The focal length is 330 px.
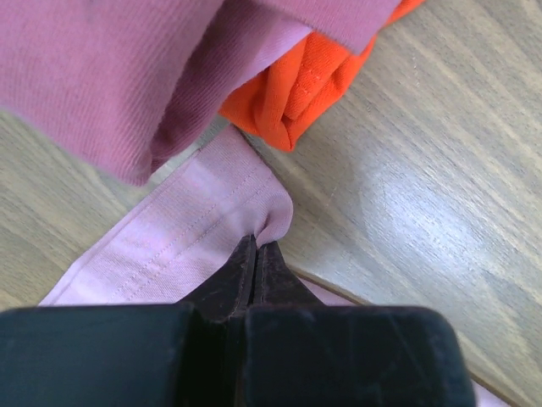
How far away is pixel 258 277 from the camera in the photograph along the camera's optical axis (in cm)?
10.0

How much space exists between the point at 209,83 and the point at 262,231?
77mm

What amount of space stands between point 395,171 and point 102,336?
13.0 cm

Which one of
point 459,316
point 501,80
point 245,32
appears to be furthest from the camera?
point 459,316

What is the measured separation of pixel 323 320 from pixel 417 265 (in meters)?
0.13

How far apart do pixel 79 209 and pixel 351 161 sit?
12.6 centimetres

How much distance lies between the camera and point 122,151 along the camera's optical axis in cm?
6.0

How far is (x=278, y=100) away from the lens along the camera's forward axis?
11.0 cm

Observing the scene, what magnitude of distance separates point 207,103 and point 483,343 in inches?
6.66

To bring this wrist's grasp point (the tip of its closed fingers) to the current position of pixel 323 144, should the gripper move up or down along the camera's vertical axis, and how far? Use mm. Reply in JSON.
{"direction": "up", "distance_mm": 43}

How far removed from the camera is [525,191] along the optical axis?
138mm

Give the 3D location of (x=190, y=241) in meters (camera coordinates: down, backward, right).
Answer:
(0.015, -0.151, -0.038)

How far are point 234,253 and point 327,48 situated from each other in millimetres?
77

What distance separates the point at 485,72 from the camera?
126mm

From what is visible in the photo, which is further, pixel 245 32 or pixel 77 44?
pixel 245 32

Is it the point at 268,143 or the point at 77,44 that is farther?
the point at 268,143

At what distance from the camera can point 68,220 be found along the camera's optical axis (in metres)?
0.15

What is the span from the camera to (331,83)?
0.408ft

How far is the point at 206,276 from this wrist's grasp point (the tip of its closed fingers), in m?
0.03

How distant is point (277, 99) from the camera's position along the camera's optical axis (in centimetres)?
11.0

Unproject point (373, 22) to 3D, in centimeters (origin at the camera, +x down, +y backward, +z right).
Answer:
(-3.4, -6.0, 1.8)

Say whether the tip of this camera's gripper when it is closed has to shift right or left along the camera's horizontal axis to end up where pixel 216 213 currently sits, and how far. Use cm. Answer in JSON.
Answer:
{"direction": "left", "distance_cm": 1.9}

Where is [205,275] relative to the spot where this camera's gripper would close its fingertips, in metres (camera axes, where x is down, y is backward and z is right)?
(0.015, -0.005, -0.026)

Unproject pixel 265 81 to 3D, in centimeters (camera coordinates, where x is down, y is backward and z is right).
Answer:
(-4.2, -11.1, -0.3)

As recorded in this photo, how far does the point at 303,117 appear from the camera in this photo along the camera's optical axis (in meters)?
0.13

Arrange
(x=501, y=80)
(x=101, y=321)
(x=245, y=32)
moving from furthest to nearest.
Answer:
(x=501, y=80), (x=245, y=32), (x=101, y=321)

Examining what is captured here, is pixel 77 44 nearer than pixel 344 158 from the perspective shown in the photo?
Yes
